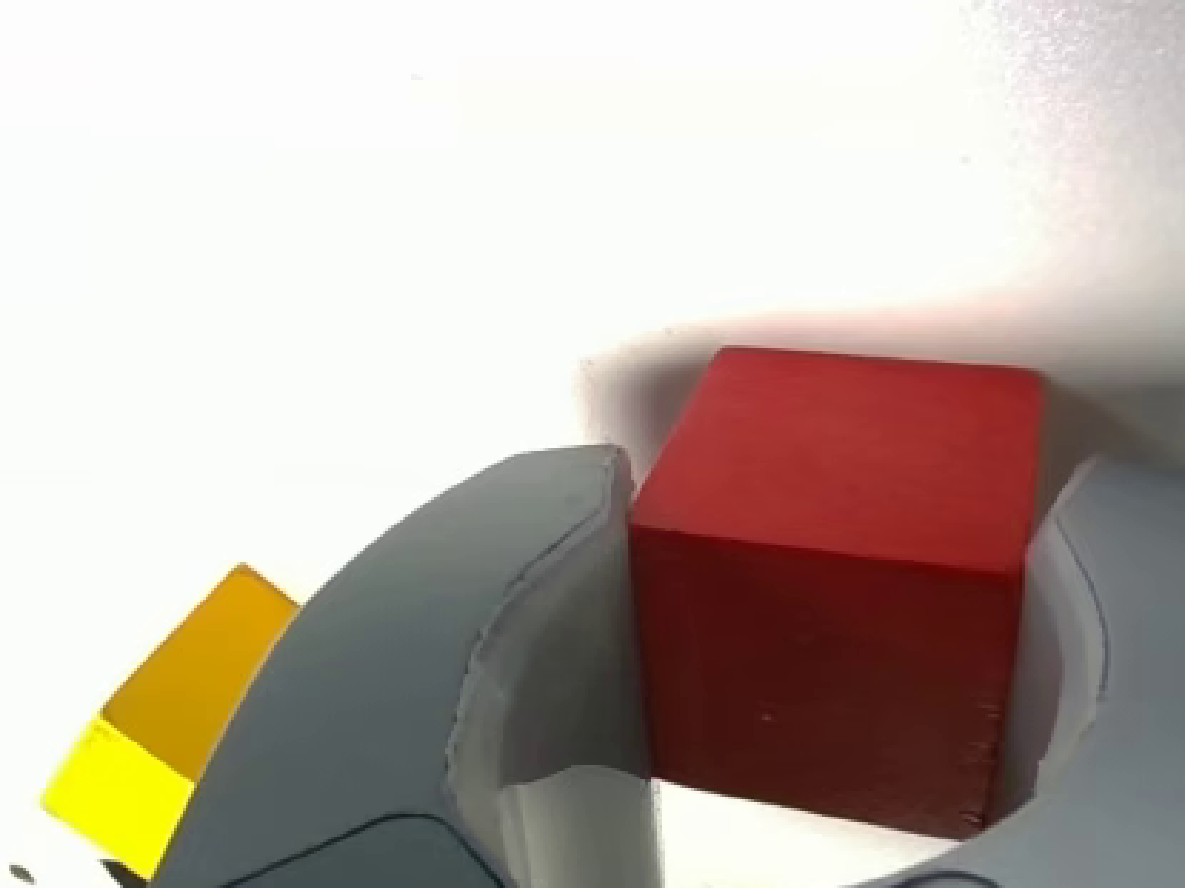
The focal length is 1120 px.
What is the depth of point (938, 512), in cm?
10.8
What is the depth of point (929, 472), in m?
0.113
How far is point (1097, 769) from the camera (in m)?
0.068
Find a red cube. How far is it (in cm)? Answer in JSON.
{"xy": [832, 515], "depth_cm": 10.8}
